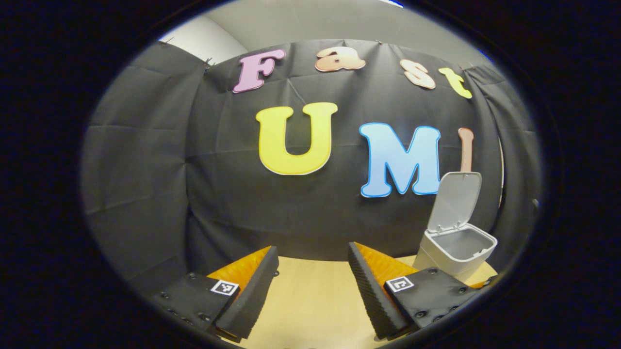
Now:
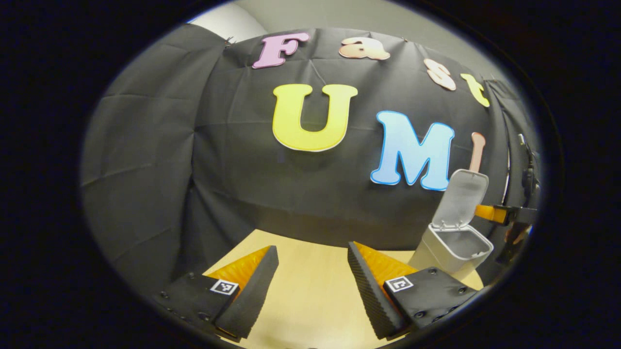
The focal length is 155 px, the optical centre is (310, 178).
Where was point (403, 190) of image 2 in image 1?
[396, 200]
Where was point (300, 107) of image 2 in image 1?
[283, 131]
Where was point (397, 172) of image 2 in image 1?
[387, 183]
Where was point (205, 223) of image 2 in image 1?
[208, 250]
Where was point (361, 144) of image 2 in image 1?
[347, 160]
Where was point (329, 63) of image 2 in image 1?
[307, 80]
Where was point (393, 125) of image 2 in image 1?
[377, 137]
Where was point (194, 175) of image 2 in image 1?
[191, 205]
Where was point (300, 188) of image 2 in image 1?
[294, 211]
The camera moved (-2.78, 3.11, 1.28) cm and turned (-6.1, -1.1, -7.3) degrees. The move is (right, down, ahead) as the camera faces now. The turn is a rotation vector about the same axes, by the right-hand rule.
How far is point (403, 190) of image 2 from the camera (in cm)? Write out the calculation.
Same point in image 1: (396, 200)
Lens distortion: too large to triangulate
Depth by eye: about 55.3 cm
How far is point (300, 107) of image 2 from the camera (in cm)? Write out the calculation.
Same point in image 1: (283, 131)
Lens distortion: too large to triangulate
Depth by eye: about 59.5 cm
